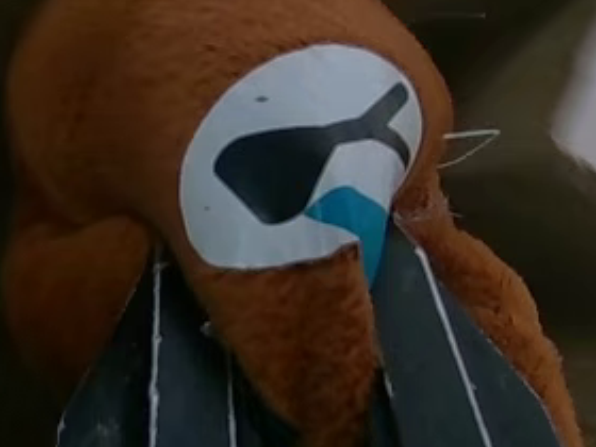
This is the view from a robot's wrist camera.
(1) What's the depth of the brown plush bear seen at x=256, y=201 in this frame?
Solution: I'd estimate 7.1 cm.
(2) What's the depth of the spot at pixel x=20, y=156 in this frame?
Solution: I'd estimate 9.5 cm.
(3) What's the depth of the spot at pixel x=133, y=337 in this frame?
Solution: I'd estimate 6.9 cm.
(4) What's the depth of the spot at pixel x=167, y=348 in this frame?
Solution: I'd estimate 6.7 cm.
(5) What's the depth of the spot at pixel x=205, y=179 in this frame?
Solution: I'd estimate 7.2 cm.
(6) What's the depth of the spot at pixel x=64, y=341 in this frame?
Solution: I'd estimate 8.8 cm.
